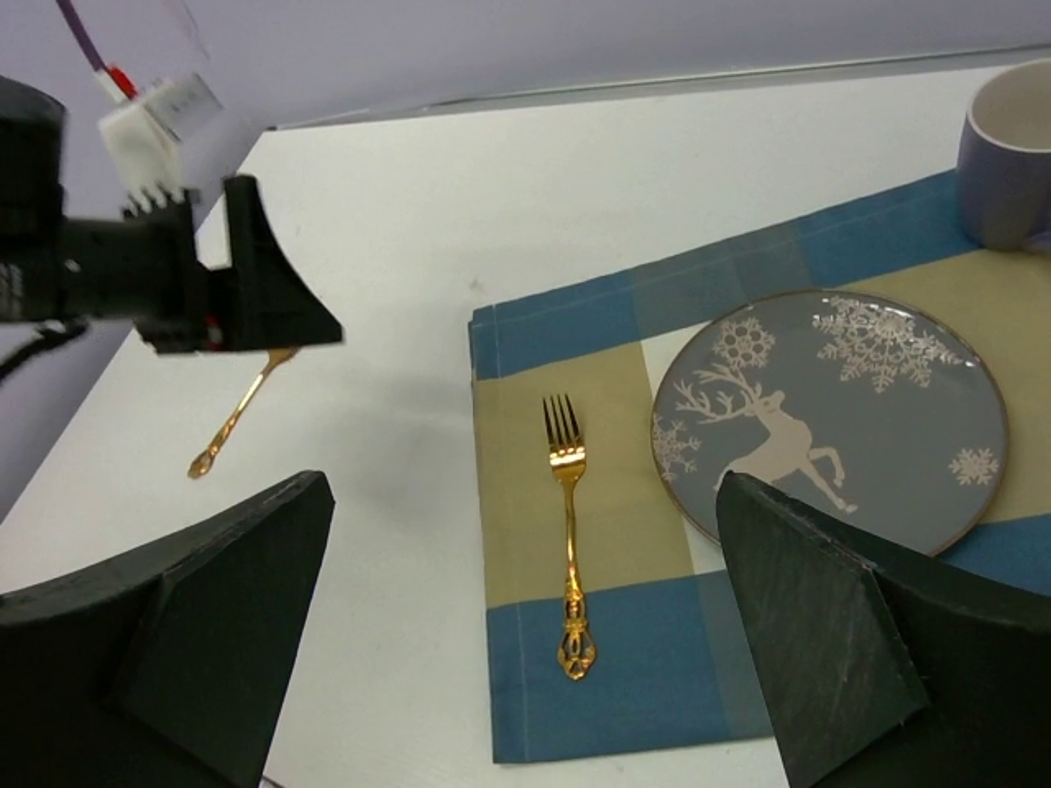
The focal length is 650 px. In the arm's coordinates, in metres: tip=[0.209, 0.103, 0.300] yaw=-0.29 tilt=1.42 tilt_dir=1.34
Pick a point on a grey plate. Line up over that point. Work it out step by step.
Grey plate: at (833, 394)
Spot straight below the gripper: (700, 670)
Gap right in the picture ~ 0.113 m
Gap up in the picture ~ 0.168 m
Picture right, in the arm's axes = (cos(yaw), sin(yaw)) = (cos(-0.29), sin(-0.29)) = (0.958, -0.286)
Picture up, in the arm's axes = (-sin(yaw), cos(yaw)) = (0.286, 0.958)
Move = gap right * picture right + gap up * picture up = 0.113 * (0.958, -0.286) + 0.168 * (0.286, 0.958) = (0.156, 0.129) m
New position = tip + move = (0.209, 0.103) + (0.156, 0.129) = (0.365, 0.232) m
Length of the move = sqrt(0.156**2 + 0.129**2) = 0.202 m
Lined up already (within 0.02 m)? 0.202 >= 0.02, so no
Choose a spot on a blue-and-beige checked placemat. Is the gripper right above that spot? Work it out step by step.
Blue-and-beige checked placemat: at (669, 682)
Spot straight below the gripper: (700, 670)
Gap right in the picture ~ -0.020 m
Gap up in the picture ~ -0.006 m
Picture right, in the arm's axes = (cos(yaw), sin(yaw)) = (cos(-0.29), sin(-0.29)) = (0.958, -0.286)
Picture up, in the arm's axes = (-sin(yaw), cos(yaw)) = (0.286, 0.958)
Move = gap right * picture right + gap up * picture up = -0.020 * (0.958, -0.286) + (-0.006) * (0.286, 0.958) = (-0.021, 0.000) m
New position = tip + move = (0.209, 0.103) + (-0.021, 0.000) = (0.188, 0.103) m
Length of the move = sqrt((-0.021)**2 + 0.000**2) = 0.021 m
Lined up (within 0.02 m)? 0.021 >= 0.02, so no
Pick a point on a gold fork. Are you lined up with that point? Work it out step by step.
Gold fork: at (567, 460)
Spot straight below the gripper: (700, 670)
Gap right in the picture ~ -0.077 m
Gap up in the picture ~ 0.151 m
Picture right, in the arm's axes = (cos(yaw), sin(yaw)) = (cos(-0.29), sin(-0.29)) = (0.958, -0.286)
Picture up, in the arm's axes = (-sin(yaw), cos(yaw)) = (0.286, 0.958)
Move = gap right * picture right + gap up * picture up = -0.077 * (0.958, -0.286) + 0.151 * (0.286, 0.958) = (-0.031, 0.167) m
New position = tip + move = (0.209, 0.103) + (-0.031, 0.167) = (0.178, 0.270) m
Length of the move = sqrt((-0.031)**2 + 0.167**2) = 0.170 m
Lined up (within 0.02 m)? 0.170 >= 0.02, so no
